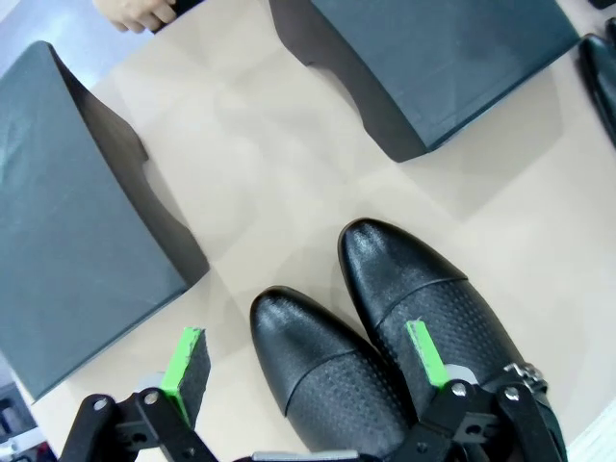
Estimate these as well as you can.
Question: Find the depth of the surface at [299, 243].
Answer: 10.8 in

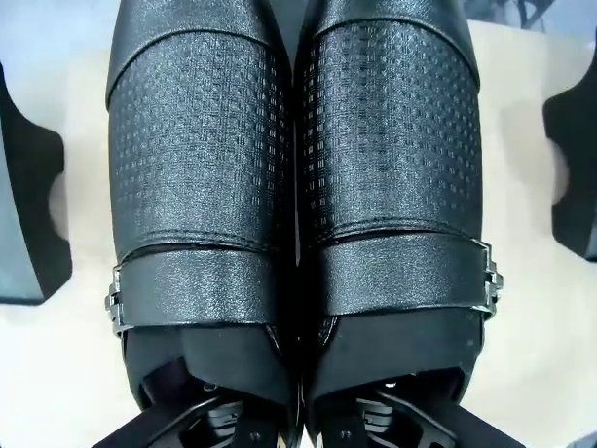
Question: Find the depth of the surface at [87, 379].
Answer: 14.0 in

